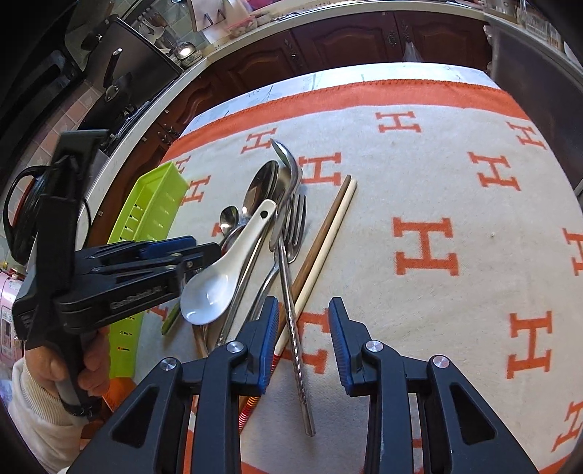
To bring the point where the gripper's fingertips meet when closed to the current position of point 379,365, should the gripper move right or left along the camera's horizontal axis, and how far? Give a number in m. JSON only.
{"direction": "right", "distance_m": 0.027}

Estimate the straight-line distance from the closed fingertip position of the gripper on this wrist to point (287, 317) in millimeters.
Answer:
22

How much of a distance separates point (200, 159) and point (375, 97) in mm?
275

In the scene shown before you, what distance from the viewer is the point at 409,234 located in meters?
0.149

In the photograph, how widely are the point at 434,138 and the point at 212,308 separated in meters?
0.258

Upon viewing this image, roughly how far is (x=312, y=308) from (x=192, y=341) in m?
0.119

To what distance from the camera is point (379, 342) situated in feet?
0.264

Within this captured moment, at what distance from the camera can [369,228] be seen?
163 mm

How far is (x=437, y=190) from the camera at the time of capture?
153 millimetres

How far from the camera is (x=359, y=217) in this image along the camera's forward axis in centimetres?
16.9

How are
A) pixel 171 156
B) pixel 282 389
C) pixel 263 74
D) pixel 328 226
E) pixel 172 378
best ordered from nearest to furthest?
pixel 172 378 < pixel 282 389 < pixel 328 226 < pixel 171 156 < pixel 263 74

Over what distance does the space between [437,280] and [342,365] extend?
9.3cm

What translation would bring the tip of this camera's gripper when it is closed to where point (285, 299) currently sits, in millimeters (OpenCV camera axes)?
(-13, -2, 25)

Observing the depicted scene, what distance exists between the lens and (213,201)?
9.69 inches

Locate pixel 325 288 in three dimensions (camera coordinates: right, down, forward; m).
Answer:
(0.017, 0.027, 0.155)

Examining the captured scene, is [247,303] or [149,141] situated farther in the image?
[149,141]

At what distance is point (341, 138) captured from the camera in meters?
0.215

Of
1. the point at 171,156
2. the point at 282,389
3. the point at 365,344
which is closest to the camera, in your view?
the point at 365,344

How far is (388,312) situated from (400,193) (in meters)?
0.094

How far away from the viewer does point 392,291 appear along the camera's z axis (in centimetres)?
13.8

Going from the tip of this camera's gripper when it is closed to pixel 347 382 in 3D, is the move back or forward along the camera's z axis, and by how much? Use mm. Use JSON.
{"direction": "back", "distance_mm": 60}

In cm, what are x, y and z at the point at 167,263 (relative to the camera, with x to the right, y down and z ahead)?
(-8.7, 0.9, 12.7)

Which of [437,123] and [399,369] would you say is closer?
[399,369]

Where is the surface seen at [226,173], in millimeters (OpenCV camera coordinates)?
(-96, -98, 261)

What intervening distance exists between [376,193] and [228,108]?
1.296ft

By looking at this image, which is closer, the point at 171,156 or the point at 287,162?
the point at 287,162

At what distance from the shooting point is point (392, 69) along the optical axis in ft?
0.855
